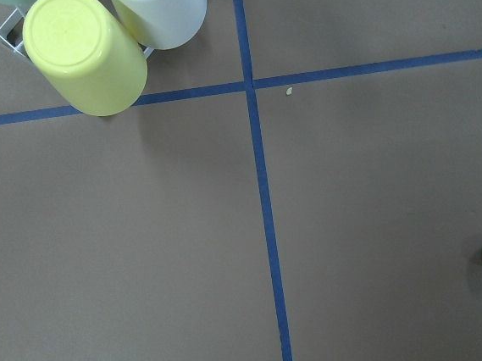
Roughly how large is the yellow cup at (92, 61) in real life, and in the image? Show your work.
Real size ≈ 9.8 cm
Edges: (36, 1), (132, 104)
Size in pixels = √((132 - 36)² + (104 - 1)²) = 141 px
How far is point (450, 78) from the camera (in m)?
0.40
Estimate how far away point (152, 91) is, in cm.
40.0
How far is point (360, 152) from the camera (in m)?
0.40
